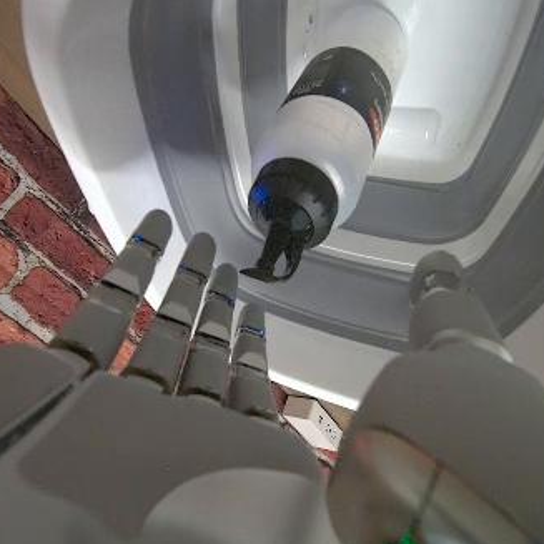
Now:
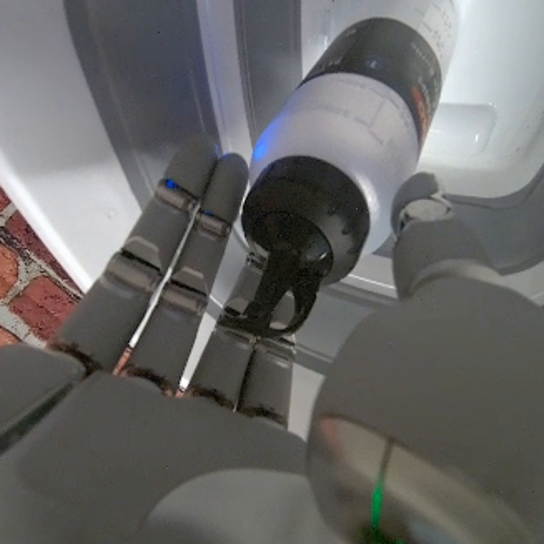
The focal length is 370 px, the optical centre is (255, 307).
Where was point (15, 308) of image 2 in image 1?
[17, 296]
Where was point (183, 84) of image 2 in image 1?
[200, 91]
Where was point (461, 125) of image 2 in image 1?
[414, 125]
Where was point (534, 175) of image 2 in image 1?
[471, 164]
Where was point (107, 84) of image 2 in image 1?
[149, 91]
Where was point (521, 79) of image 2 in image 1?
[458, 88]
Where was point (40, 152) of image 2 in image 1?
[104, 142]
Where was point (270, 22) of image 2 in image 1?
[264, 42]
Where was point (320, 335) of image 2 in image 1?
[307, 296]
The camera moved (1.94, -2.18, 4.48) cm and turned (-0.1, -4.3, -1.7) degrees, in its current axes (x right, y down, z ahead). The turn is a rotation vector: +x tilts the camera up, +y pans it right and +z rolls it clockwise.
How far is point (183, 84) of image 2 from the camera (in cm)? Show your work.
In image 1: (200, 91)
Lens distortion: small, but non-square pixels can throw off triangulation
Depth by eye ≈ 16.0 cm
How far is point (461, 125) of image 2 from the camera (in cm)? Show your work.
In image 1: (414, 125)
Lens distortion: small, but non-square pixels can throw off triangulation
Depth by eye ≈ 22.4 cm
